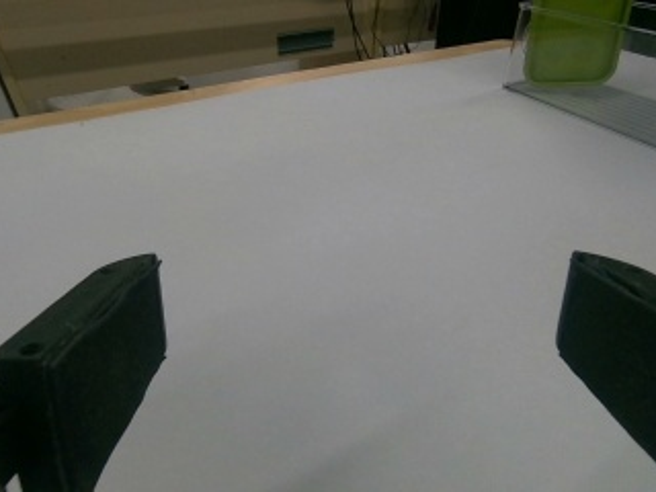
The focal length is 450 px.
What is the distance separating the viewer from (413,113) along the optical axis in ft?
1.257

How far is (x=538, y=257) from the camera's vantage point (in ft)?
0.755

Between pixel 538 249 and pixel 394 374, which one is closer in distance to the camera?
pixel 394 374

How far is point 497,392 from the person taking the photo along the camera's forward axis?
167 mm

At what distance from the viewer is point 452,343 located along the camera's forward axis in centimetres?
18.5

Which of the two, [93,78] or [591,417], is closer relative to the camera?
[591,417]

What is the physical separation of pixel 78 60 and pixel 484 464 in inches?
56.62

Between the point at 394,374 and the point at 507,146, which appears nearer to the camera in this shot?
the point at 394,374

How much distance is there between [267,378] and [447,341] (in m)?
0.075

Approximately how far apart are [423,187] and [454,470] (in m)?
0.179

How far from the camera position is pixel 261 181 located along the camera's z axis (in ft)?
0.946

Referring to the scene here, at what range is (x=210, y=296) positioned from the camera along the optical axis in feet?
0.669

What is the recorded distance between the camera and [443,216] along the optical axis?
0.851 feet

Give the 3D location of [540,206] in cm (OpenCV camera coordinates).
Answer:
(12.6, -2.4, 26.8)

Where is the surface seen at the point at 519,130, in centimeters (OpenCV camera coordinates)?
(15.1, -9.2, 35.6)

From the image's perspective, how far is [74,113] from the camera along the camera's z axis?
0.428 m

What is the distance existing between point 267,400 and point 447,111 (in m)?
0.310
